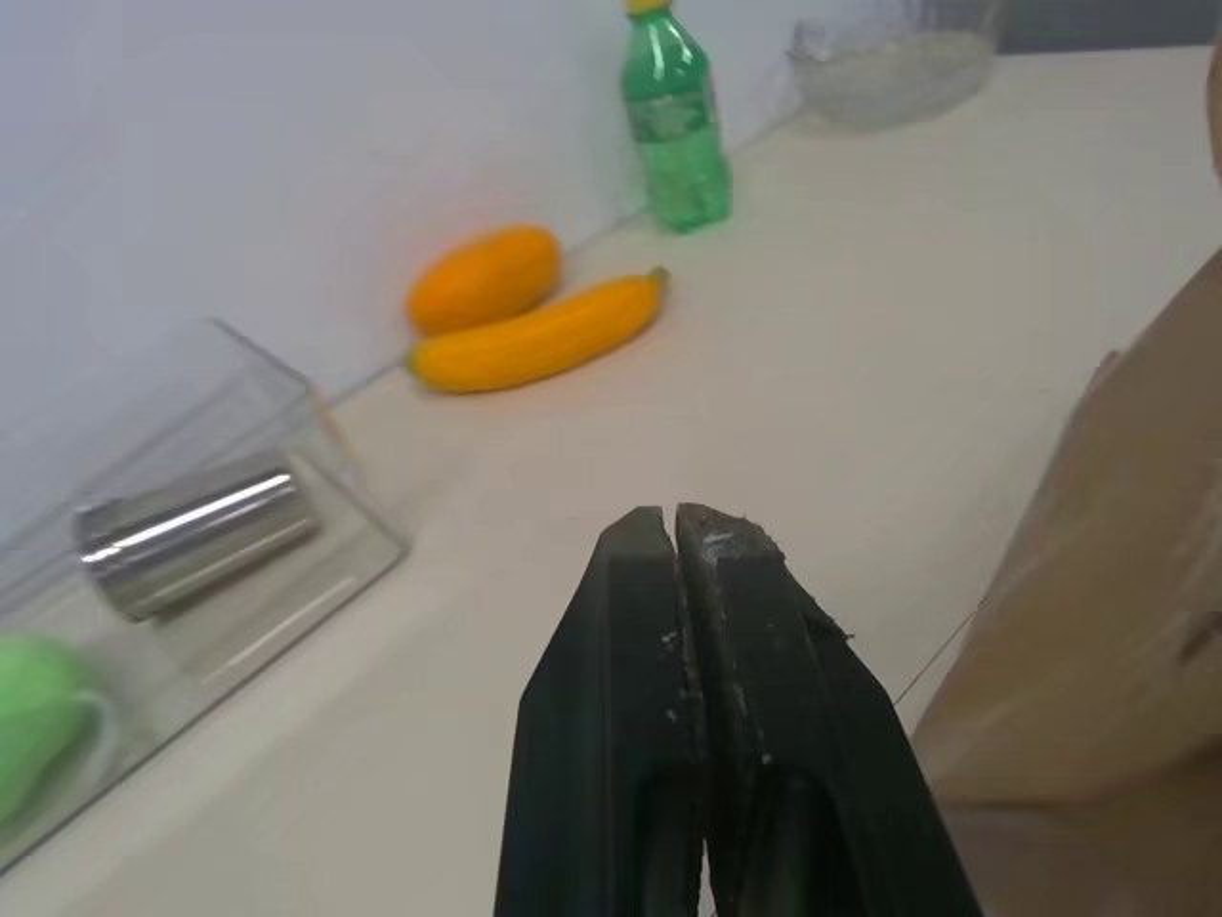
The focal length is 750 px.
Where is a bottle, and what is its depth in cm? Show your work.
Pixel: (669, 81)
Endpoints: (631, 121), (715, 105)
Span in pixels = sqrt((715 - 631)^2 + (121 - 105)^2) = 86 px
Real span ≈ 5.9 cm
Distance from the camera = focal length * real span / span in pixels = 750 * 5.9 / 86 = 51.5 cm
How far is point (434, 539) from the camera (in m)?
0.363
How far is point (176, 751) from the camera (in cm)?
30.0
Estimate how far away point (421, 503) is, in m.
0.391
